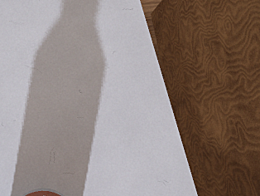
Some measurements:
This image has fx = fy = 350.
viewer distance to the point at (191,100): 994 mm
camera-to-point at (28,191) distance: 291 mm
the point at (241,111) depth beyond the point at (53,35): 452 mm
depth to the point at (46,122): 300 mm
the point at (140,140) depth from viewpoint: 318 mm
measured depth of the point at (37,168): 295 mm
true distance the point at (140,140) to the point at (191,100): 696 mm
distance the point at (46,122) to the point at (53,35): 79 mm
